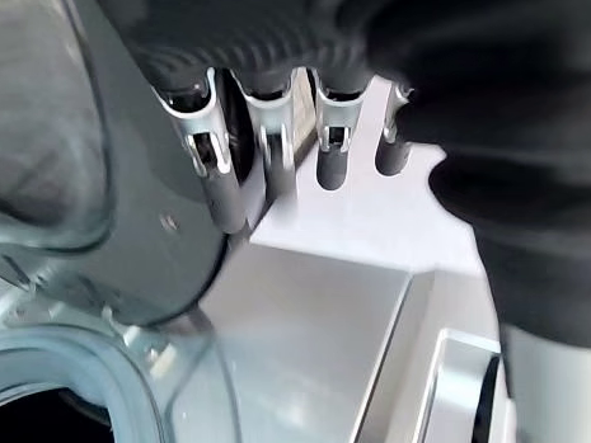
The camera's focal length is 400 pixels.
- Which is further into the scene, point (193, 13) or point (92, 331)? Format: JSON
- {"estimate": "point (92, 331)"}
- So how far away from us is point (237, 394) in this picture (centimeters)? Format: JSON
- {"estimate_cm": 25.2}
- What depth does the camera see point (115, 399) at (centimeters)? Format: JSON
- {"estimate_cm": 28.2}
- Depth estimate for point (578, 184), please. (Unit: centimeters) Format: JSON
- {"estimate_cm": 5.4}
